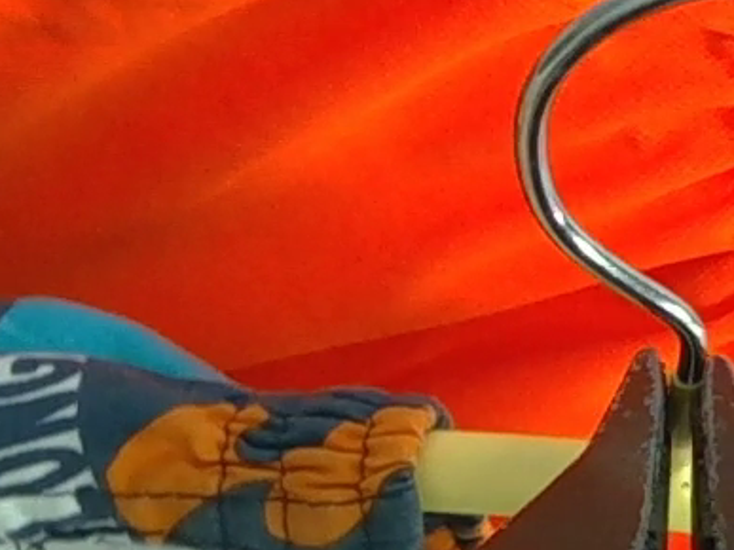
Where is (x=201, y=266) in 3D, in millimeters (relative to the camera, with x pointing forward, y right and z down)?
(352, -41, -3)

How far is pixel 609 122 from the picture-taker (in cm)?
27.8

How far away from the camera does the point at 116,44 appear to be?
0.305 metres

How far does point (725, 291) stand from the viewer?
0.289 m

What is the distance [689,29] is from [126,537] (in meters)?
0.153

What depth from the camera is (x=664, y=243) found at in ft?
0.940

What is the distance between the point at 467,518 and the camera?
0.164 metres

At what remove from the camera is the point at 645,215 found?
28.4 cm

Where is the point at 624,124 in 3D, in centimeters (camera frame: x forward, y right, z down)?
(27.7, 5.9, -3.4)

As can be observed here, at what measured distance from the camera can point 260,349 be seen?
1.184 ft

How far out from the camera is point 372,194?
315 mm

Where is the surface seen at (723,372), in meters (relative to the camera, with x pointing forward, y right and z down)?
(0.135, 0.040, 0.011)

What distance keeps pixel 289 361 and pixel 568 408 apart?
0.268ft

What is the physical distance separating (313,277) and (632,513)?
0.246 meters

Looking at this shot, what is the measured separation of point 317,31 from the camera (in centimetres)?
28.8
